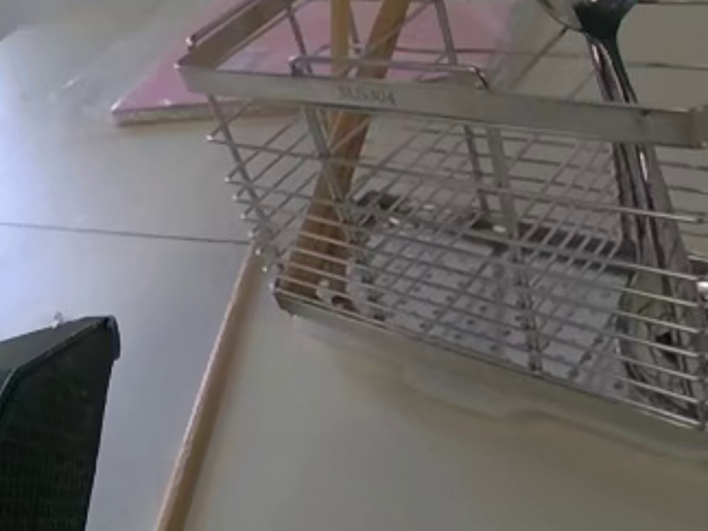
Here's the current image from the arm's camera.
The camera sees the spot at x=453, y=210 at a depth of 15.3in.
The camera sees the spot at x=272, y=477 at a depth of 13.1in.
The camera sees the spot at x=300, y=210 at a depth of 16.0in.
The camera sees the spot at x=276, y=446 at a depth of 13.6in.
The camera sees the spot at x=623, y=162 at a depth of 10.0in.
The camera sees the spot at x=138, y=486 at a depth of 13.7in.
